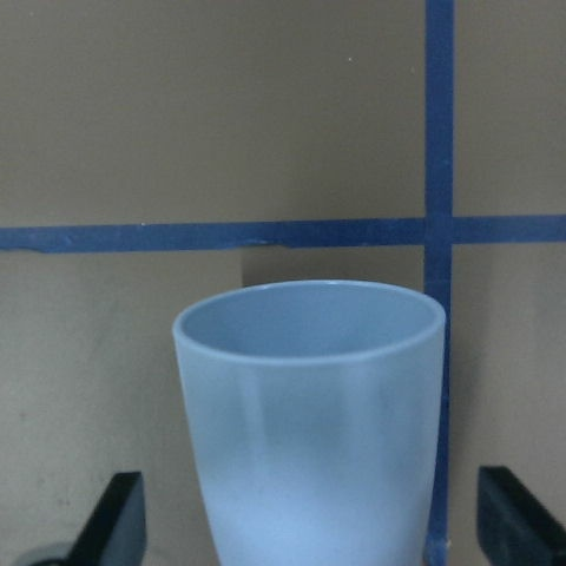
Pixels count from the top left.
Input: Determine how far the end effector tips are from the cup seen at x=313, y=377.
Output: About 4.6 cm from the cup seen at x=313, y=377.
